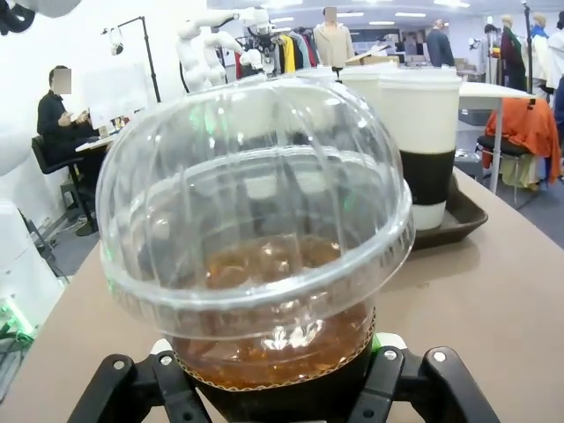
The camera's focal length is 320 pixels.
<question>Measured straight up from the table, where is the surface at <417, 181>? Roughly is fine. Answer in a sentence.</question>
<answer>It's 0.06 metres up.</answer>
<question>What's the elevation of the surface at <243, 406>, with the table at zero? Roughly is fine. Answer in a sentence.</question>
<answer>It's 0.11 metres up.</answer>
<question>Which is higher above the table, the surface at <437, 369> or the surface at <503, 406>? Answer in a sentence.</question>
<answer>The surface at <437, 369> is higher.</answer>
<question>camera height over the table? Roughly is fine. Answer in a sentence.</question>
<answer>The camera is at 0.20 metres.</answer>
